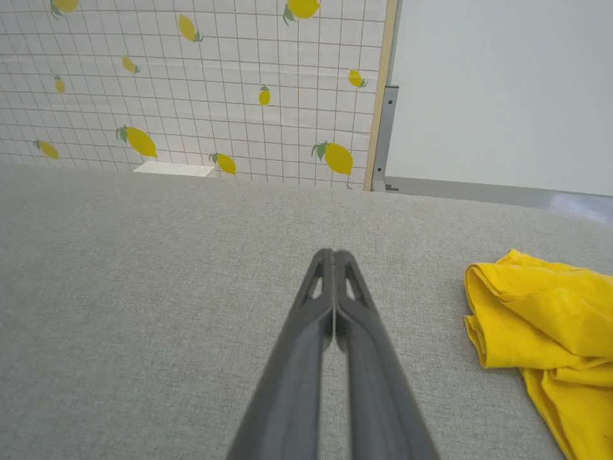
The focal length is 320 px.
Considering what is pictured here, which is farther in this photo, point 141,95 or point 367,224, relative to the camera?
point 141,95

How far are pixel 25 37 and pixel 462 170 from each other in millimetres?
1328

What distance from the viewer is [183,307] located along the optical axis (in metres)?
0.232

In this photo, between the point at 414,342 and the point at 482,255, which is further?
the point at 482,255

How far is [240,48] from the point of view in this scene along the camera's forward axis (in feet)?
2.512

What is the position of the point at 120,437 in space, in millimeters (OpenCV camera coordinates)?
(-97, 108, 165)

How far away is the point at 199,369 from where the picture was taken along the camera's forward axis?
194mm

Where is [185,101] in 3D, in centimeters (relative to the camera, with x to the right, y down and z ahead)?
(-32.6, -34.6, 86.5)

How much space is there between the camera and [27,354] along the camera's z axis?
0.201 meters

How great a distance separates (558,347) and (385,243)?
15.4cm

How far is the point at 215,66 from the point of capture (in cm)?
79.9

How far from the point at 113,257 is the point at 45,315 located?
0.065 meters

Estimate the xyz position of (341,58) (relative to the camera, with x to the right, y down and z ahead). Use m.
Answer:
(0.084, -0.409, 0.746)

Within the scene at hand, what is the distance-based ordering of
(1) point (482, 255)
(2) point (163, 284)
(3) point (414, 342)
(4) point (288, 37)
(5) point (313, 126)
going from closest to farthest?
(3) point (414, 342) < (2) point (163, 284) < (1) point (482, 255) < (4) point (288, 37) < (5) point (313, 126)

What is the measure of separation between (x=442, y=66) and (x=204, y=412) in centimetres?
99.6

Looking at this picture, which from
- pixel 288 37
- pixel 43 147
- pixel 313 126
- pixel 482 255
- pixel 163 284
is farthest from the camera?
pixel 43 147

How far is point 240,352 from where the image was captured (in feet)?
0.667

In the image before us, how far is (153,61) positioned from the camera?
0.814 metres

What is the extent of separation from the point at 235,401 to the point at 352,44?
0.774m

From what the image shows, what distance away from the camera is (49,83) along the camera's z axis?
890 millimetres

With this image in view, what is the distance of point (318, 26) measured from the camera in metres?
0.714

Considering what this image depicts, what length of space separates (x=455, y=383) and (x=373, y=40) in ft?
2.459
